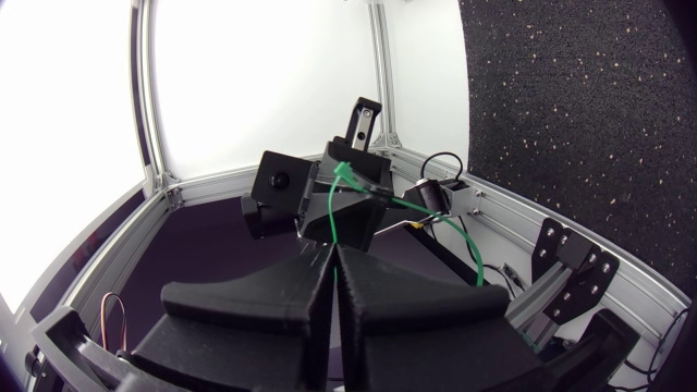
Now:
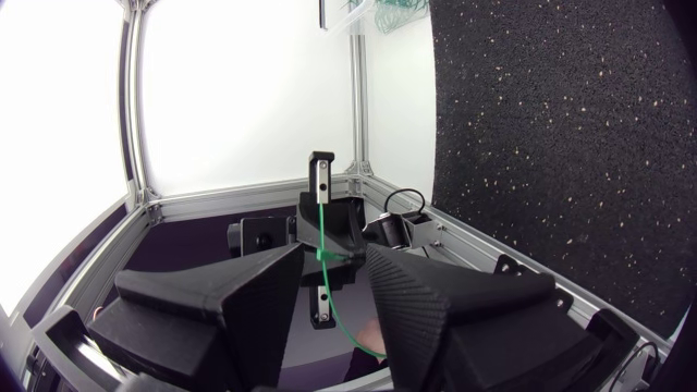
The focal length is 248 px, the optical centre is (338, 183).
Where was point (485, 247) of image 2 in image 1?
[527, 212]
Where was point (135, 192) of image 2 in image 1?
[153, 177]
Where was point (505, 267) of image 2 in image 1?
[551, 231]
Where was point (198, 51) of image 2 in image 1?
[212, 29]
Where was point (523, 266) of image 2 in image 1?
[569, 229]
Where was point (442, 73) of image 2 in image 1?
[471, 35]
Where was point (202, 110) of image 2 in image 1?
[219, 88]
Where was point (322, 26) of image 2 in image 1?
out of view
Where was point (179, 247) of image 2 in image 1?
[200, 236]
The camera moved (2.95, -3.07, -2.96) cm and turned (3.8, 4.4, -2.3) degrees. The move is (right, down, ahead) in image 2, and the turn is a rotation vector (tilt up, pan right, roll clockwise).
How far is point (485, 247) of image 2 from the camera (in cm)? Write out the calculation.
In image 1: (527, 212)
Lens distortion: too large to triangulate
Depth by eye ~ 36.7 cm
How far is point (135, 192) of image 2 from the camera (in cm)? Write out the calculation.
In image 1: (153, 177)
Lens distortion: too large to triangulate
Depth by eye ~ 57.9 cm
